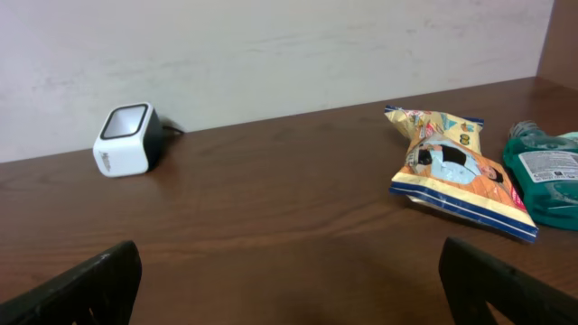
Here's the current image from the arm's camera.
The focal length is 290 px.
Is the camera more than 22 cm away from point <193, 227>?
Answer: yes
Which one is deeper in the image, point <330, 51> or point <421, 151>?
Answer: point <330, 51>
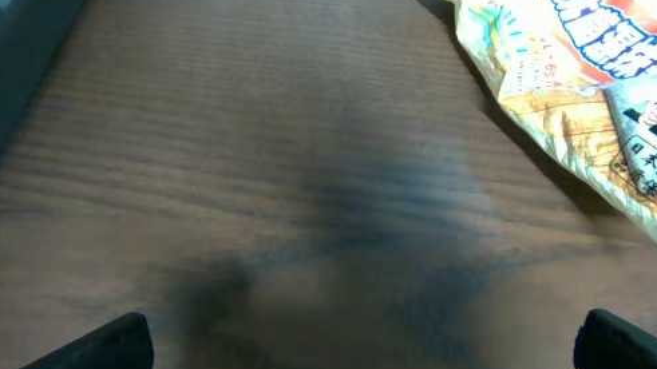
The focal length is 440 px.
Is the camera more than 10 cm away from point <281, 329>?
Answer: yes
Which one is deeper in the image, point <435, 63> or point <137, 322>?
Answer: point <435, 63>
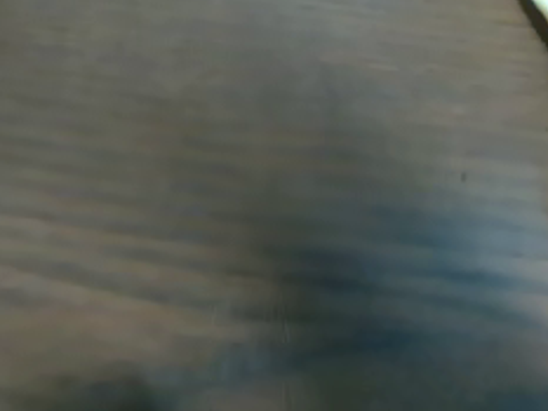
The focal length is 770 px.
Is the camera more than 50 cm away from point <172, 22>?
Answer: no
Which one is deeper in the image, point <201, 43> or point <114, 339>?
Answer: point <201, 43>
